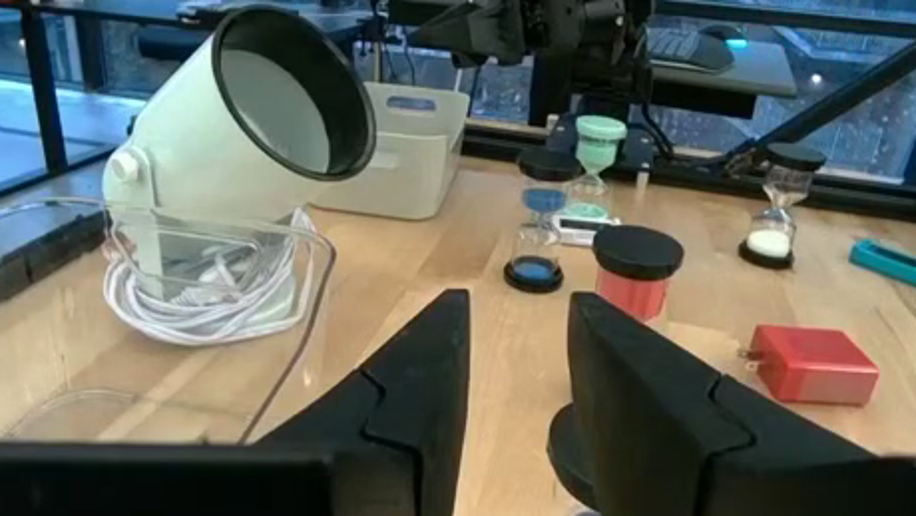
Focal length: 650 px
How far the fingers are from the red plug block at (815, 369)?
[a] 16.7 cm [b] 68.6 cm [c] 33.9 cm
c
